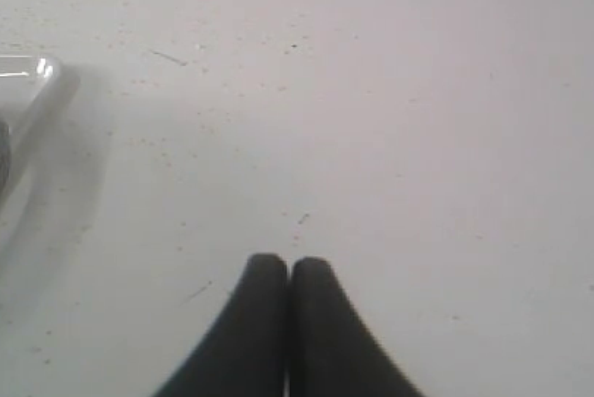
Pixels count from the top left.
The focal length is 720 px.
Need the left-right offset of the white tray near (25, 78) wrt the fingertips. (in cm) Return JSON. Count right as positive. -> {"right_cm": -16.7}
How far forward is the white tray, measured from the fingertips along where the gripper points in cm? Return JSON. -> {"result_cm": 35.0}
